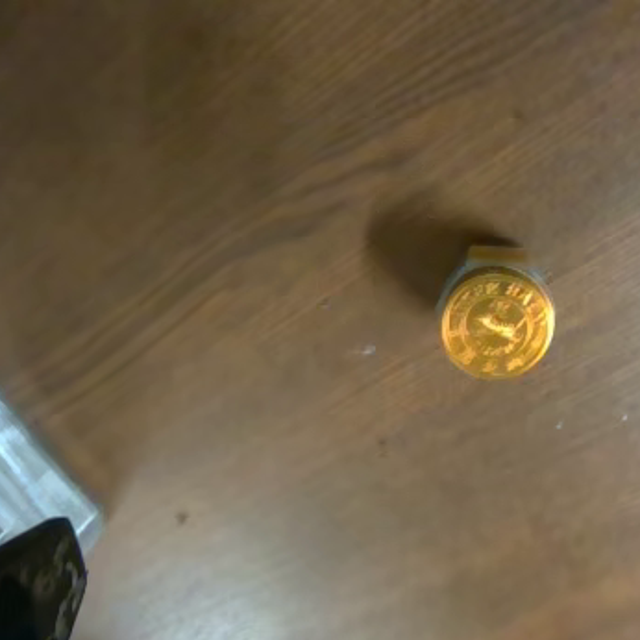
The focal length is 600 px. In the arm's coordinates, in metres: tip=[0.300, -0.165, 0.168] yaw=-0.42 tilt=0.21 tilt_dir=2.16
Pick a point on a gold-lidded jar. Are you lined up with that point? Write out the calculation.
Gold-lidded jar: at (496, 302)
Going straight down, the gripper lands at: (435, 319)
Error right in the picture ≈ 0.021 m
Error up in the picture ≈ 0.007 m
Picture right, in the arm's axes = (cos(yaw), sin(yaw)) = (cos(-0.42), sin(-0.42)) = (0.913, -0.408)
Picture up, in the arm's axes = (-sin(yaw), cos(yaw)) = (0.408, 0.913)
Move = error right · picture right + error up · picture up = 0.021 · (0.913, -0.408) + 0.007 · (0.408, 0.913) = (0.022, -0.002) m
Target = tip + move = (0.300, -0.165) + (0.022, -0.002) = (0.322, -0.167) m
Length of the move = √(0.022² + (-0.002)²) = 0.022 m
Lined up (within 0.02 m)? 0.022 ≥ 0.02, so no
